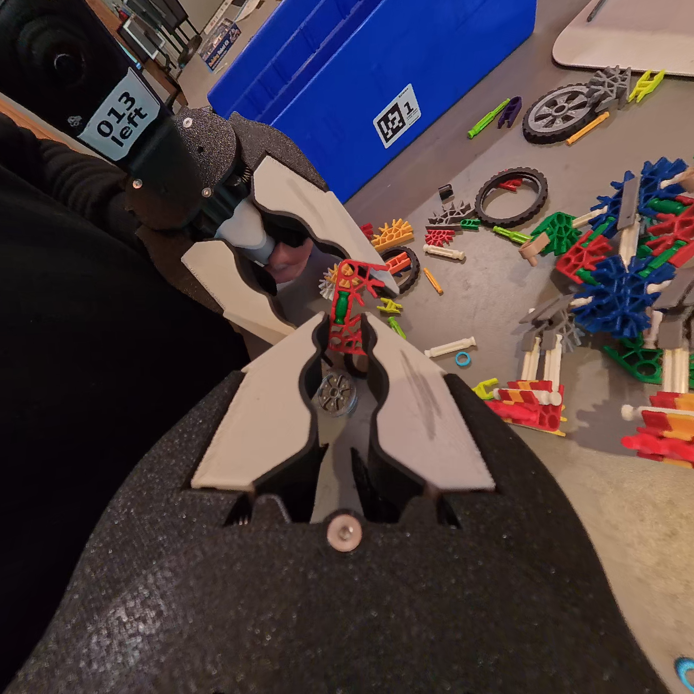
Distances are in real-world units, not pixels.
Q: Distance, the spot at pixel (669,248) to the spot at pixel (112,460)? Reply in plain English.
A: distance from the spot at pixel (669,248) to the spot at pixel (112,460) is roughly 314 millimetres
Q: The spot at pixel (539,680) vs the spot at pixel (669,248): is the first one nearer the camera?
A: yes
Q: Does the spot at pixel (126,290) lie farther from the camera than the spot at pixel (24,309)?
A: yes
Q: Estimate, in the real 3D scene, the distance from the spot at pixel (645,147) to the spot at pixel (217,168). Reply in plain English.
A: distance from the spot at pixel (645,147) to the spot at pixel (217,168) is roughly 251 millimetres
